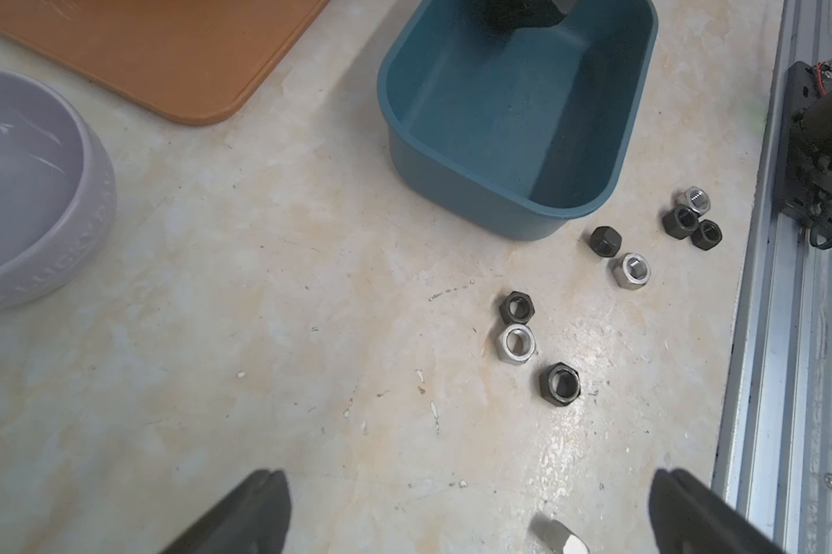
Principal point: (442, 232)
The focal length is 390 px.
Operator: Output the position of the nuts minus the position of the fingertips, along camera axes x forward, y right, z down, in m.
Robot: [0.169, 0.040, 0.003]
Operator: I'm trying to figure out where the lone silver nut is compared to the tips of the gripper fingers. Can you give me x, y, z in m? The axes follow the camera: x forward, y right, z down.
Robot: [0.132, 0.061, 0.103]
